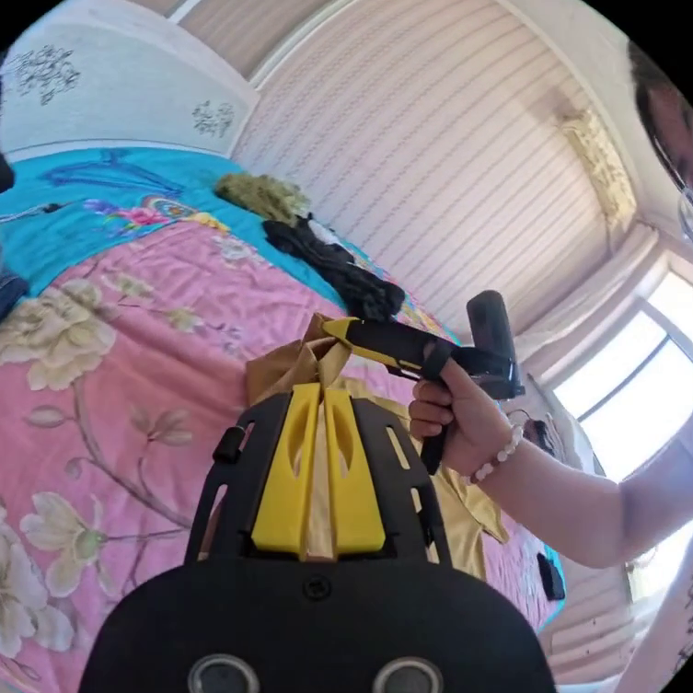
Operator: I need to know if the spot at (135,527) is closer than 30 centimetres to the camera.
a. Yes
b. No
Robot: a. Yes
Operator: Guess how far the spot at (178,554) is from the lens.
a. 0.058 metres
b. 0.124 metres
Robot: b. 0.124 metres
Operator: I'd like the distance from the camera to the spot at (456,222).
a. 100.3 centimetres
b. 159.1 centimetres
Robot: b. 159.1 centimetres
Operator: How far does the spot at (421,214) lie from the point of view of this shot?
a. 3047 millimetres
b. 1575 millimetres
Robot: b. 1575 millimetres
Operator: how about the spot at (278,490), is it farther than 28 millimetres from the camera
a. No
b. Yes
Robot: b. Yes
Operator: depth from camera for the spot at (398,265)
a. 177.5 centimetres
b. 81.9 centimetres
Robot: a. 177.5 centimetres
